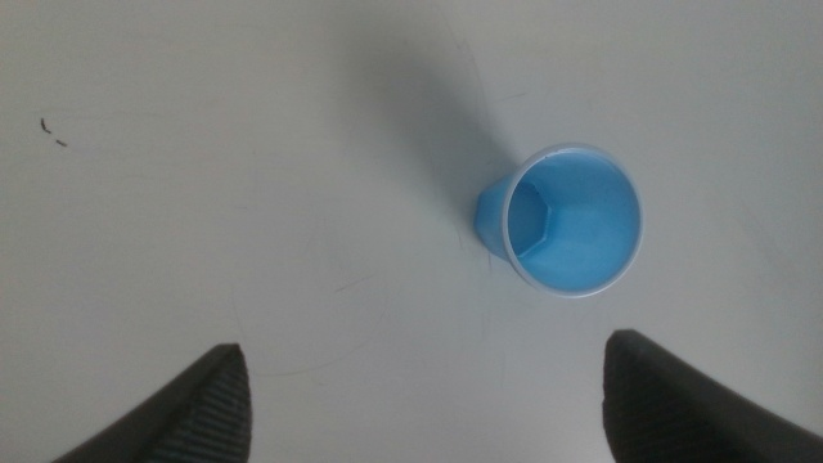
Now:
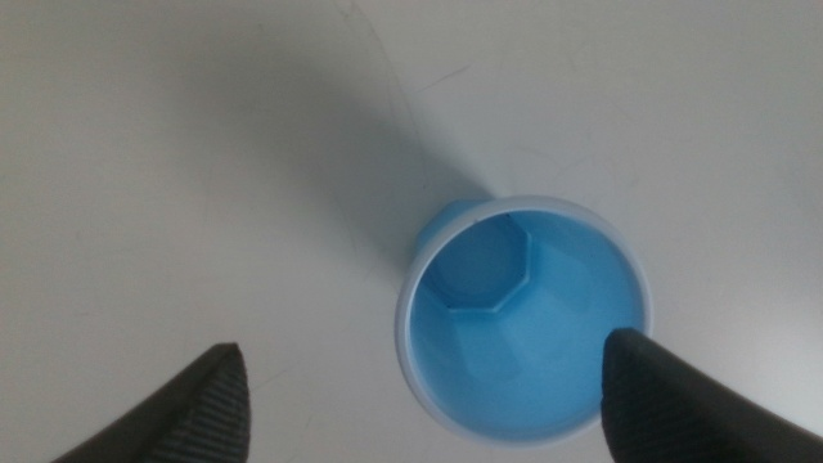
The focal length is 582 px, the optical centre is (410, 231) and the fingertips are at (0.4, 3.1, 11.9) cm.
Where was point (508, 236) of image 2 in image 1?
[537, 204]
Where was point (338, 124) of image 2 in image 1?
[441, 113]
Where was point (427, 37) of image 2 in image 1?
[505, 70]
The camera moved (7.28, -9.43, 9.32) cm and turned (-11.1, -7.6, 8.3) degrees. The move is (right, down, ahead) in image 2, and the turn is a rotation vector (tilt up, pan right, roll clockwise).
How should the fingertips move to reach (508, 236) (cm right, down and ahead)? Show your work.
Same point in image 1: (537, 204)
Lens distortion: small
Corrected for the turn = (537, 204) rotated by (11.1, 7.6, -8.3) degrees = (612, 60)
Parallax in y = 60 - 236 = -176 px
Pixels from centre = 60 - 231 = -171 px
Depth = (focal length · move down - pixels from centre · move ahead) / parallax = (582 · (-9.43) - (-171) · 9.32) / (-176) = (-5488.26 - (-1593.72)) / (-176) = -3894.54 / (-176) = 22.1 cm
Right of the camera = (x - centre x) · depth / focal length = (508 - 410) · 22.1 / 582 = 3.7 cm
Down from the camera = (y - centre y) · depth / focal length = (236 - 231) · 22.1 / 582 = 0.2 cm
Offset = (right, down, depth) - fingertips = (3.7, 0.2, 22.1) - (0.4, 3.1, 11.9) = (3.3, -2.9, 10.2) cm
Between the fingers? no
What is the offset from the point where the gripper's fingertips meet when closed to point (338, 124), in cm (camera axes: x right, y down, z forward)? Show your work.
Same point in image 1: (441, 113)
Lens distortion: small
Corrected for the turn = (441, 113) rotated by (11.1, 7.6, -8.3) degrees = (496, -23)
Parallax in x = 496 - 338 = 158 px
Pixels from centre = 496 - 410 = 86 px
Depth = (focal length · move right - pixels from centre · move ahead) / parallax = (582 · 7.28 - 86 · 9.32) / 158 = (4236.96 - 801.52) / 158 = 3435.44 / 158 = 21.7 cm
Right of the camera = (x - centre x) · depth / focal length = (338 - 410) · 21.7 / 582 = -2.7 cm
Down from the camera = (y - centre y) · depth / focal length = (124 - 231) · 21.7 / 582 = -4.0 cm
Offset = (right, down, depth) - fingertips = (-2.7, -4.0, 21.7) - (0.4, 3.1, 11.9) = (-3.1, -7.1, 9.8) cm
Between the fingers? no
